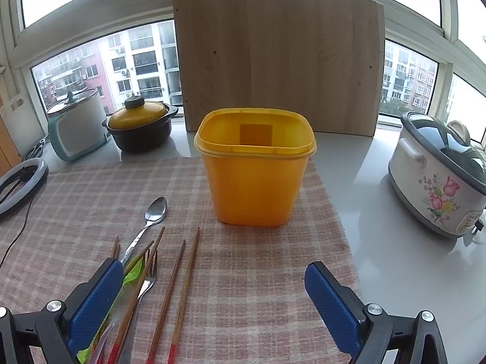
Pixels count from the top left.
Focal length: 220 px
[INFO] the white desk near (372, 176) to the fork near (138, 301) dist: 0.50 m
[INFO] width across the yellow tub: 0.12 m
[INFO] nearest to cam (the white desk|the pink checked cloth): the pink checked cloth
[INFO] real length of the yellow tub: 0.17 m
